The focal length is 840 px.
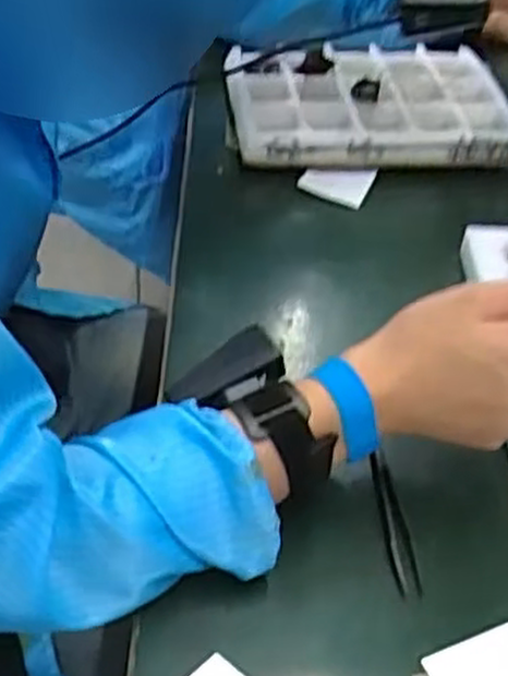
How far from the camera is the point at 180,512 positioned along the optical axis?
397mm

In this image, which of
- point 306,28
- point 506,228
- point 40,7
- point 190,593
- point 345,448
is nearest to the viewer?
point 190,593

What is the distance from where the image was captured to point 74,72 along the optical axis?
3.518 feet

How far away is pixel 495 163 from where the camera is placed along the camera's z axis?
0.788 m

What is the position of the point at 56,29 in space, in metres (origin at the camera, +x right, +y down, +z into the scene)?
(-0.226, -0.344, 1.028)

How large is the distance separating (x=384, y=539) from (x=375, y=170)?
1.332 ft

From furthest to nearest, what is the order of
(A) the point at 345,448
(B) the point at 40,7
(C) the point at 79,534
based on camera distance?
1. (B) the point at 40,7
2. (A) the point at 345,448
3. (C) the point at 79,534

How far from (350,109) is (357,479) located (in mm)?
409

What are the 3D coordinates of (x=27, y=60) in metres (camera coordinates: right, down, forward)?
(-0.270, -0.324, 1.068)

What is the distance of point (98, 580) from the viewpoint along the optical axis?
38.9cm

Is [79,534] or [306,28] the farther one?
[306,28]

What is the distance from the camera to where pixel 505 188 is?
788mm

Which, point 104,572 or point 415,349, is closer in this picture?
point 104,572

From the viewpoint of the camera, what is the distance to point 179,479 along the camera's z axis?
15.78 inches

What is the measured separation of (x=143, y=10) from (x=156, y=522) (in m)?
0.734

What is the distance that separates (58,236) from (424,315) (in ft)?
4.108

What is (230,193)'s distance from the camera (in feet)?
2.587

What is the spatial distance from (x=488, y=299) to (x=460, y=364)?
3.8 centimetres

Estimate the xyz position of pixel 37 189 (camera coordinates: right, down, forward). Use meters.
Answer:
(-0.147, -0.099, 0.596)

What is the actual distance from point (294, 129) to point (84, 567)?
48.5cm

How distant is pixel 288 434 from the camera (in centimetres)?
43.4

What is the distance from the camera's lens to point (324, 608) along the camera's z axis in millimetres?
419

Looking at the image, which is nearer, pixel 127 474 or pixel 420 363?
pixel 127 474
